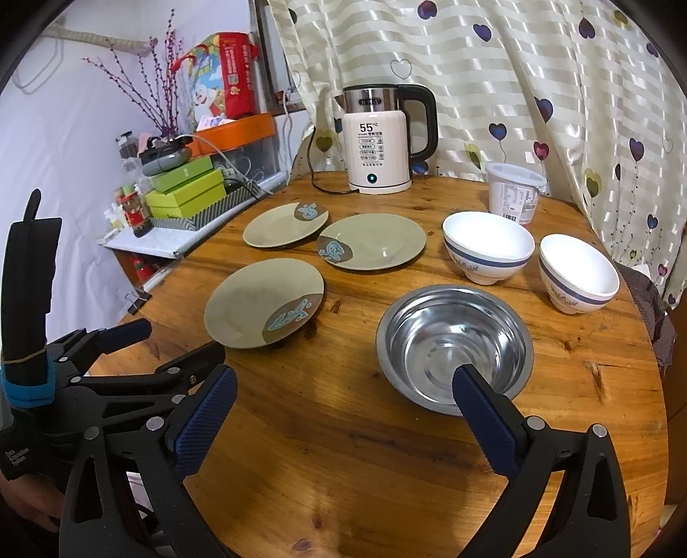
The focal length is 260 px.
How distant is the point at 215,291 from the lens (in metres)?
0.317

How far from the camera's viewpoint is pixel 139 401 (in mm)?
81

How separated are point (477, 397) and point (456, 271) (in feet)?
0.818

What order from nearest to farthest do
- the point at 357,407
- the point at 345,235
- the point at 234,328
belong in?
1. the point at 357,407
2. the point at 234,328
3. the point at 345,235

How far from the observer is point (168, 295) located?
1.170 ft

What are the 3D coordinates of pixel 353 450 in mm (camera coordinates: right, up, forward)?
(7, -118, 170)

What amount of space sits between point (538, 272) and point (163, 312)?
53.2 centimetres

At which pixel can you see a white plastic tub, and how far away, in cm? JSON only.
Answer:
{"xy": [516, 192], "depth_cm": 34.0}

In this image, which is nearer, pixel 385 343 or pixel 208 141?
pixel 385 343

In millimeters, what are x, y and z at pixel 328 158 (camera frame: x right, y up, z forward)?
(-45, 400, 720)

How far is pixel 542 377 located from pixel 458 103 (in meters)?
0.620

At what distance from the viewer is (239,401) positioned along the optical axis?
21.1 cm

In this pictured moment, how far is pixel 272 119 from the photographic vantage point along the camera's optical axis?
2.212 ft

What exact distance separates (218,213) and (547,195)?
828 mm

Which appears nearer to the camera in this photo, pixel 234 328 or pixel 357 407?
pixel 357 407

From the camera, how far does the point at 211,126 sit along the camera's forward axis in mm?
572

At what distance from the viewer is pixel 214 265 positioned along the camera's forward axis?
39.7 cm

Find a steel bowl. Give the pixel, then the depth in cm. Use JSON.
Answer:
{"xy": [455, 347], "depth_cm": 22.3}

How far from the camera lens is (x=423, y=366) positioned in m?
0.215
